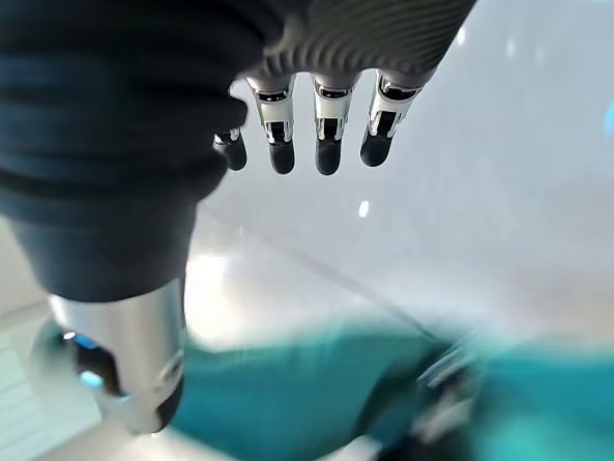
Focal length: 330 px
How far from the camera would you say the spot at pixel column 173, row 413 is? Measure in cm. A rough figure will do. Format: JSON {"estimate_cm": 9}
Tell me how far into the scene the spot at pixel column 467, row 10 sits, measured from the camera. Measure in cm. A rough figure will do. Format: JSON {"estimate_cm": 8}
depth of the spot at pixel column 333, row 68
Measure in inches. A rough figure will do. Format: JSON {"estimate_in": 4}
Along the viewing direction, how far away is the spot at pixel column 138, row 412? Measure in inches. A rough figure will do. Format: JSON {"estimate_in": 3}
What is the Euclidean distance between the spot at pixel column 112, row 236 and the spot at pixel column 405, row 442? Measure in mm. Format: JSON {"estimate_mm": 181}
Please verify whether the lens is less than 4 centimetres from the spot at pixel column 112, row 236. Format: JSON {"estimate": false}
